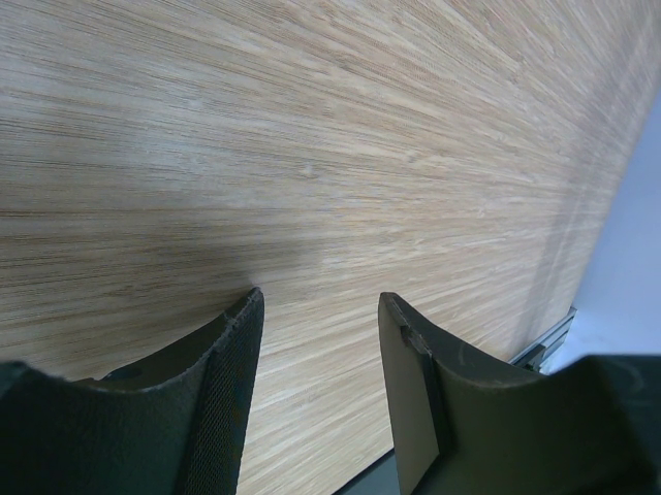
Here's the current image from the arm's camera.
The camera sees the surface at (317, 164) at a depth of 5.9 inches.
Looking through the camera, the surface at (288, 352) is about 7.0 inches away.
The surface at (396, 409) appears at a camera distance of 4.5 inches.
In camera coordinates, the surface at (96, 35) has a depth of 3.5 inches.
In the real scene, the surface at (414, 141) and the surface at (134, 237) are separated by 5.2 inches, point to point.
The segment joining the surface at (96, 35) and the surface at (317, 164) has a length of 3.1 inches.
